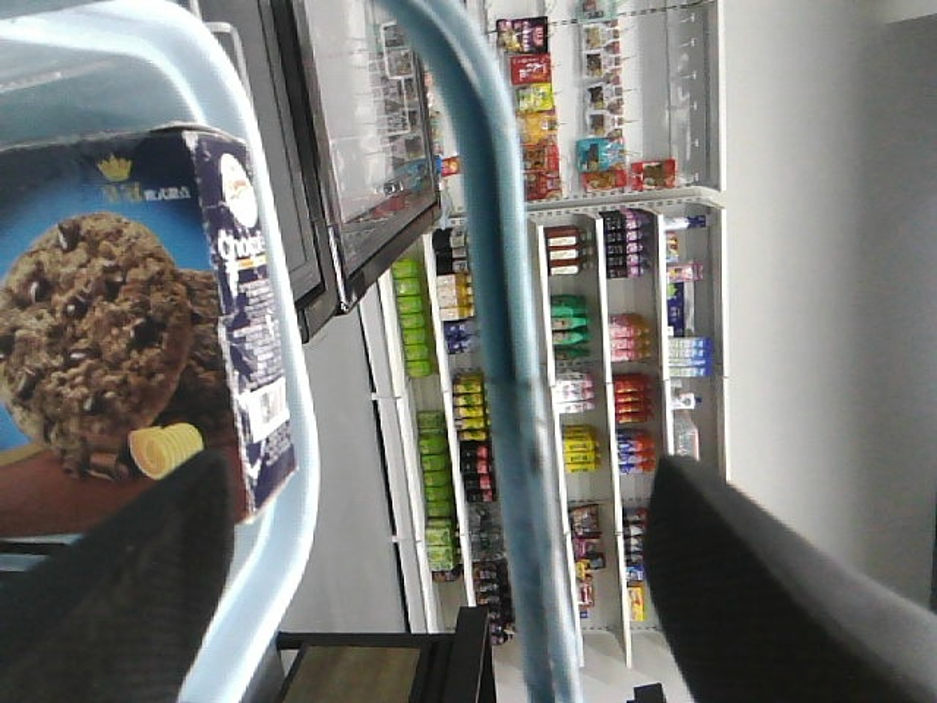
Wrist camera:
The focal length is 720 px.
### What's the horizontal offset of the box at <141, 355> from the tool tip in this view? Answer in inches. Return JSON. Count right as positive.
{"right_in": -3.9}

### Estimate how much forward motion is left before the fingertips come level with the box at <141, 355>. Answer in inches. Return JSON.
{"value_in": 4.5}

